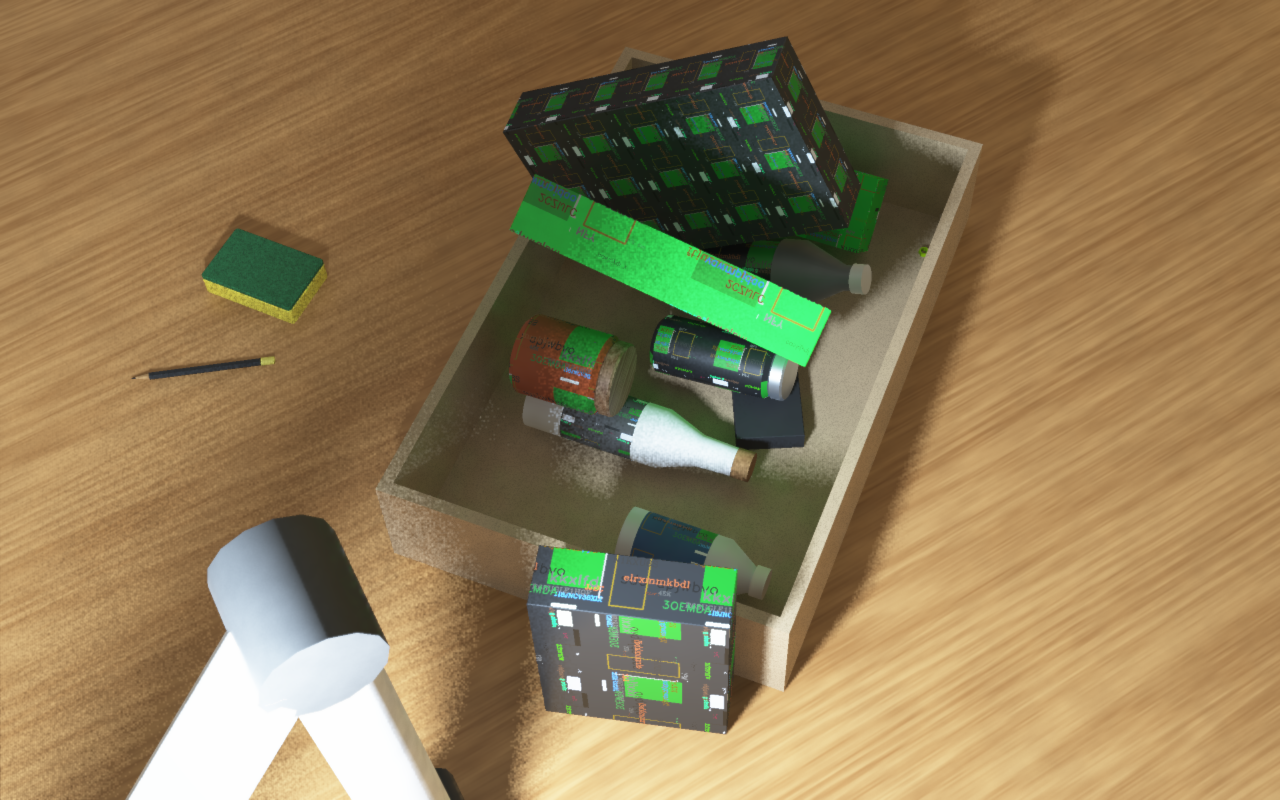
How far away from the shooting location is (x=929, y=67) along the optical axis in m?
2.041

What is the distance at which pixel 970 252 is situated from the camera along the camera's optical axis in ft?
6.195

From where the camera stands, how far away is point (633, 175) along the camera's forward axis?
172.2 centimetres

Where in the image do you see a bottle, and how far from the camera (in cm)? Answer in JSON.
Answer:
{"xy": [642, 436], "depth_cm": 170.3}

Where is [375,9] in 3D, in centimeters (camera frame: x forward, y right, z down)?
(212.1, -32.0, -47.2)

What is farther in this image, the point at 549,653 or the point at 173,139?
the point at 173,139

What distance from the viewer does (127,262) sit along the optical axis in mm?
1914

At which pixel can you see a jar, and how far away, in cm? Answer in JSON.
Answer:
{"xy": [572, 366], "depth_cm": 165.1}

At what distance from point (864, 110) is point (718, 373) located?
0.446 meters

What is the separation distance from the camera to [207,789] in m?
1.033

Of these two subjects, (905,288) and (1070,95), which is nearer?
(905,288)

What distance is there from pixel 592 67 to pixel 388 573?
2.269 ft

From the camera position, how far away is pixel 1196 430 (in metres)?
1.755

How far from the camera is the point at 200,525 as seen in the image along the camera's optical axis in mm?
1727

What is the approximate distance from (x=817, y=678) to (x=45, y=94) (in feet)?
3.758

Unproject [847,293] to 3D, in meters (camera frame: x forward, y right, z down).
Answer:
(1.859, 0.220, -0.113)

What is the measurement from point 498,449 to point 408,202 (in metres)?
0.347

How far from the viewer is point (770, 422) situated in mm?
1744

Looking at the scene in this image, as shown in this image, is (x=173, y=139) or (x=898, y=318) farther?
(x=173, y=139)
